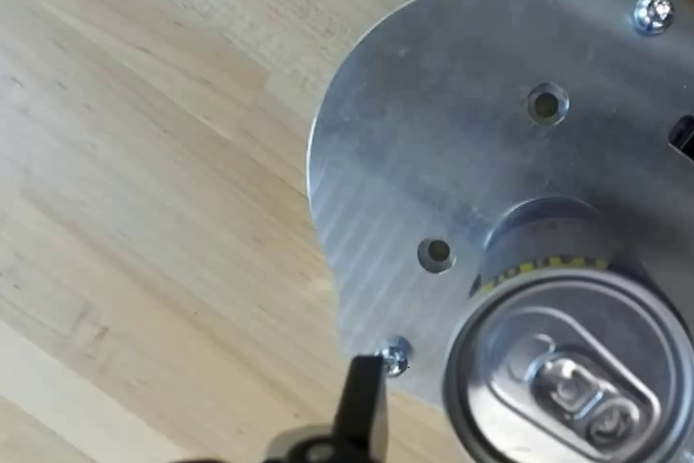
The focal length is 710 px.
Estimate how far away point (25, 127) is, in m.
0.311
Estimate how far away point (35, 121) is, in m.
0.310
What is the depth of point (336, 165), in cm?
26.7
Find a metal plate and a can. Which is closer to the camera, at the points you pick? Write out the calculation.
Metal plate: at (433, 153), depth ≈ 26.3 cm
Can: at (570, 362), depth ≈ 19.0 cm
Depths: 19.0 < 26.3
Closer: can
